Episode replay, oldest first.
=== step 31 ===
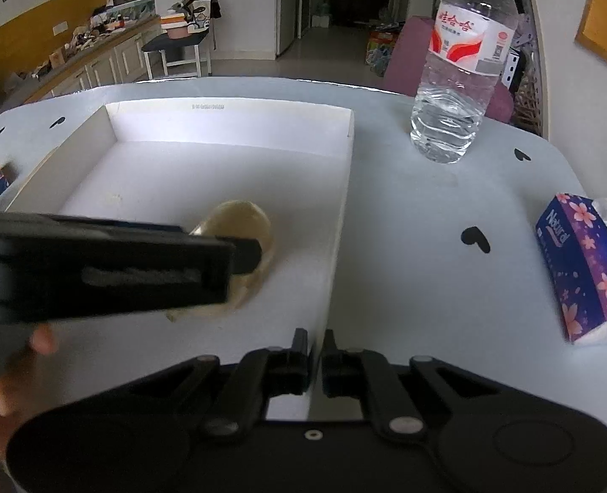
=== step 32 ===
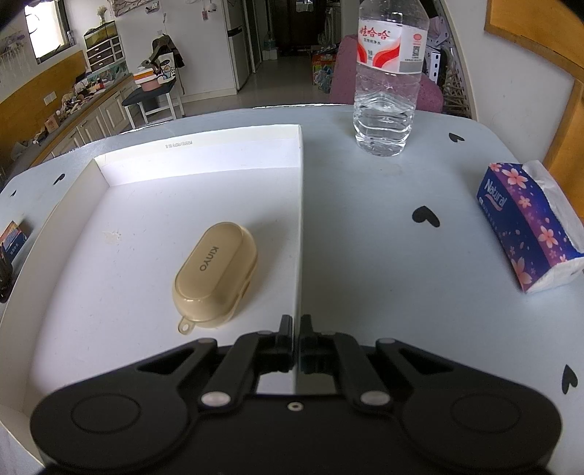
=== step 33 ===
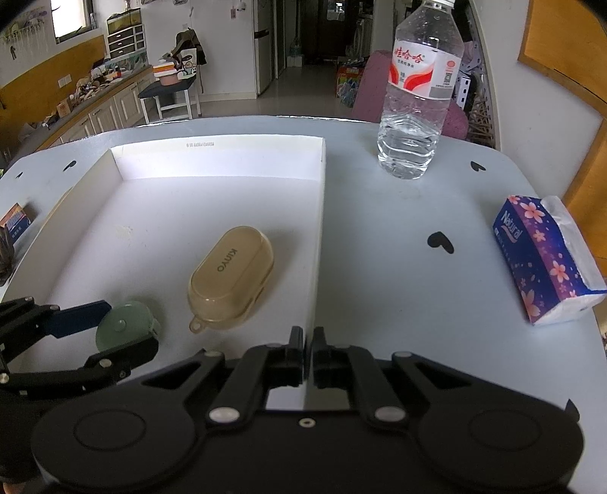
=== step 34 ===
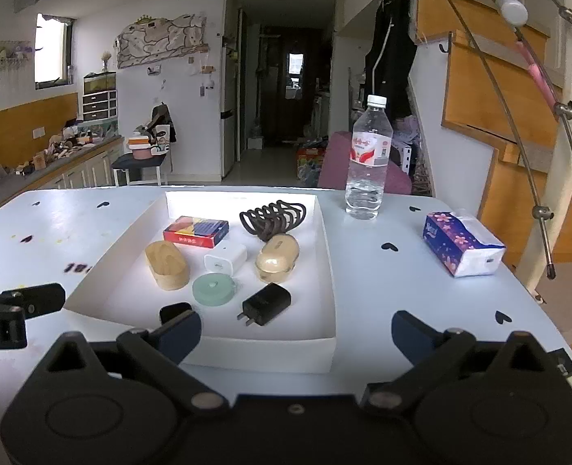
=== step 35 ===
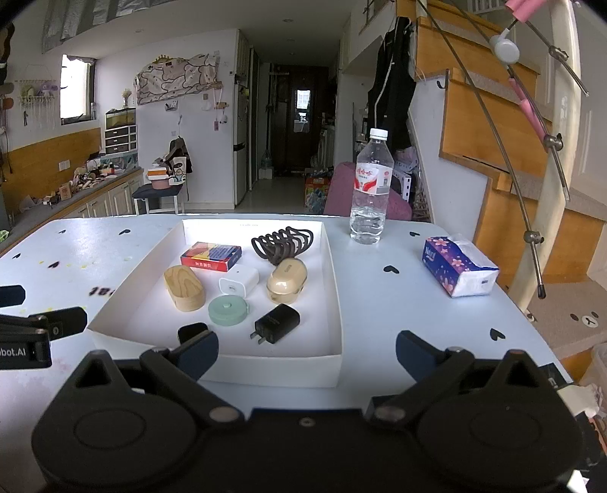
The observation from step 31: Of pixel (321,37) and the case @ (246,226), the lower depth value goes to the case @ (246,226).
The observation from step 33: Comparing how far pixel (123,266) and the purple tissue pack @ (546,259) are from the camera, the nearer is the purple tissue pack @ (546,259).
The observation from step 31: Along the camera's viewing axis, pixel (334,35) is three thousand twelve millimetres out.
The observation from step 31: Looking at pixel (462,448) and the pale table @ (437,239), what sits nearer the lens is pixel (462,448).
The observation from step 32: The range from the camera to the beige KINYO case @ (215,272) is one hundred sixty-one millimetres.
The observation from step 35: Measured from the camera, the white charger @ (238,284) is three hundred sixty-seven millimetres away.
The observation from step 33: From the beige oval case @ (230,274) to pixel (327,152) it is two hundred thirty-three millimetres.
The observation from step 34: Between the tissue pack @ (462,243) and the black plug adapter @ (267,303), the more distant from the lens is the tissue pack.
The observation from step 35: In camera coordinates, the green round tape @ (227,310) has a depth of three hundred thirty-four millimetres.
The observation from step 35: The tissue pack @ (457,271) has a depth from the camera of three hundred seventy-nine millimetres.
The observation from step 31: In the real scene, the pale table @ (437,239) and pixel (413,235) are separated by nineteen millimetres, point to point.
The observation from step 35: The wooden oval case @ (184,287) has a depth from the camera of three hundred fifty-two millimetres.
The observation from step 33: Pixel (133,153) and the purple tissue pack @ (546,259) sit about four hundred thirty-nine millimetres from each other.
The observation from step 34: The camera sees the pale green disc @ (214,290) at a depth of three hundred thirty-six millimetres.
